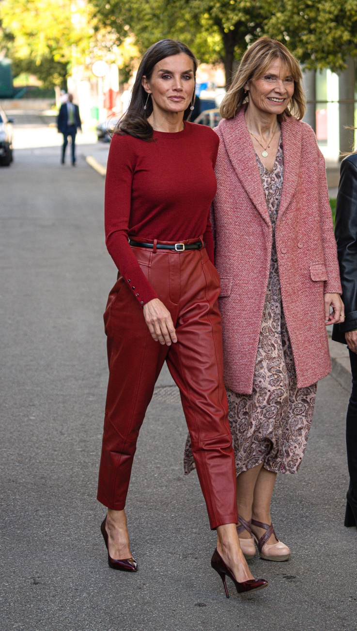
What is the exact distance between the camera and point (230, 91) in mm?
3533

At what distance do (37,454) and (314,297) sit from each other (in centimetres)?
210

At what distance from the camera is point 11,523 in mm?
4023

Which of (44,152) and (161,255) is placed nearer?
(161,255)

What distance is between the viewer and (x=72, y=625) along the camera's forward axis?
3.12 m

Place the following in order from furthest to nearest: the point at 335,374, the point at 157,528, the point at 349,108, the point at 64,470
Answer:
the point at 349,108, the point at 335,374, the point at 64,470, the point at 157,528

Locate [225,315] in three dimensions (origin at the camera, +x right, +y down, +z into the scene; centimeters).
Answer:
(19, 0, 354)

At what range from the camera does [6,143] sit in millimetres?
25391

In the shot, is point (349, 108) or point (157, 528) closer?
point (157, 528)

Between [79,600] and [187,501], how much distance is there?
1.07 meters

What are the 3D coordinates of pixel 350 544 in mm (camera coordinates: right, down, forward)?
(756, 1002, 3797)

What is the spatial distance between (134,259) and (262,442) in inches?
38.6

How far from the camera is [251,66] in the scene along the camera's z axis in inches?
137

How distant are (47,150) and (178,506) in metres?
31.4

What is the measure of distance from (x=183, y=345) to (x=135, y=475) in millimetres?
1525

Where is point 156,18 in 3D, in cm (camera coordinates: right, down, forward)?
(-51, -688, 2009)

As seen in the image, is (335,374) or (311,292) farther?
(335,374)

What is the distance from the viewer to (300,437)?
370cm

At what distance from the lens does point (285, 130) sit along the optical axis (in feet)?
11.7

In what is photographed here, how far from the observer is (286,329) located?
3574 mm

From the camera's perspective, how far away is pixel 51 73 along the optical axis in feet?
241

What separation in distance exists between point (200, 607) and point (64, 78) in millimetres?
65868

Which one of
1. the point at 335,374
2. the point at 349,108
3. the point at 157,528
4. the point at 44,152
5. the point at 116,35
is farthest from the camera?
the point at 44,152
